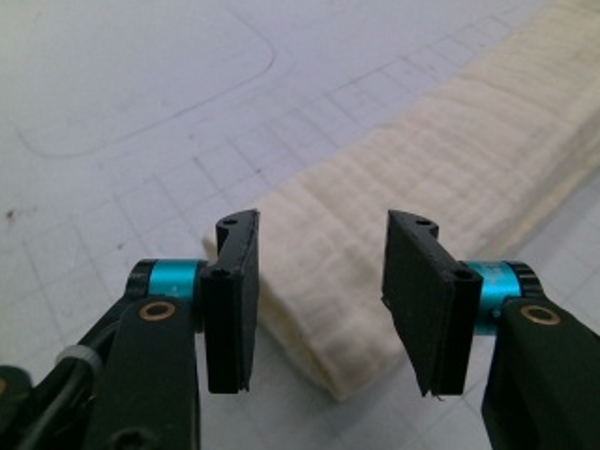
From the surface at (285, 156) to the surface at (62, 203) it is 100 millimetres.
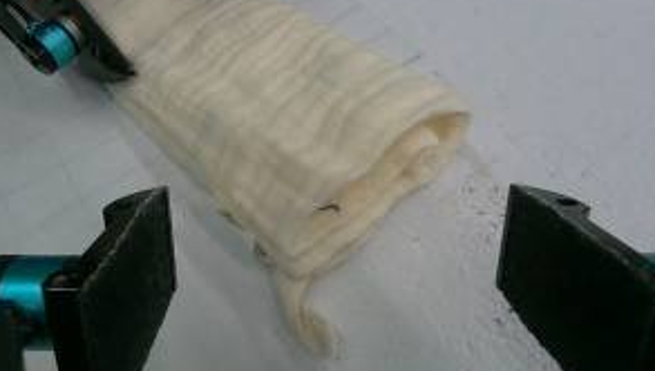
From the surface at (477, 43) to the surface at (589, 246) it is 148 millimetres.
